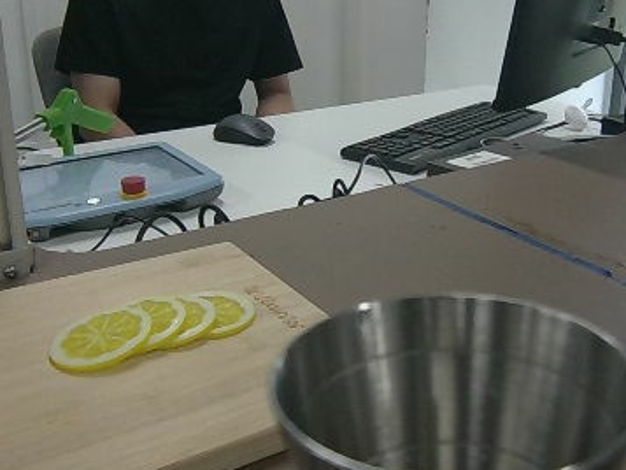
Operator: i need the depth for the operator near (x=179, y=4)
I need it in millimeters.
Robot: Looks like 1722 mm.
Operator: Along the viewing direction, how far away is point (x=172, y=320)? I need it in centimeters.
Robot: That's 50.4 cm.
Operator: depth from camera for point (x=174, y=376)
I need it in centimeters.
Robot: That's 46.6 cm.
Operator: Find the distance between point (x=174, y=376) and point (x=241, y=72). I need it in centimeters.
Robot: Best guess: 144.3 cm.
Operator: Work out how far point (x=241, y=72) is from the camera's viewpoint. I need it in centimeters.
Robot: It's roughly 183.7 cm from the lens.
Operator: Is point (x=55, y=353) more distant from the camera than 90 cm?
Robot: No
